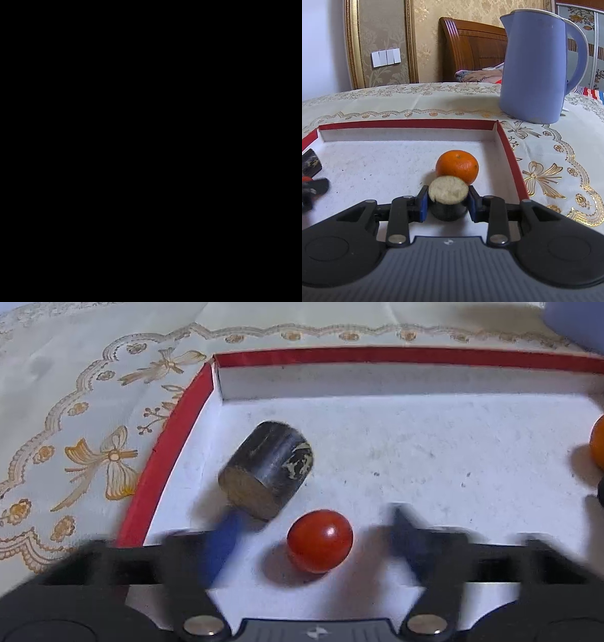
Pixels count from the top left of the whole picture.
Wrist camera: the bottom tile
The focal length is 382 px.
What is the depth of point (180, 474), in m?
0.18
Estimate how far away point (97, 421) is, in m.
0.24
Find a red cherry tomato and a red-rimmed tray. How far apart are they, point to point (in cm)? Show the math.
Red cherry tomato: at (320, 542), depth ≈ 13.7 cm
Red-rimmed tray: at (412, 358), depth ≈ 24.6 cm
Gap in the image plane ≈ 10.7 cm
Depth gap = 24.6 − 13.7 = 10.9 cm
Straight-line distance = √(gap in the image plane² + depth gap²) = √(10.7² + 10.9²) = 15.3 cm
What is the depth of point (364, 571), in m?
0.15
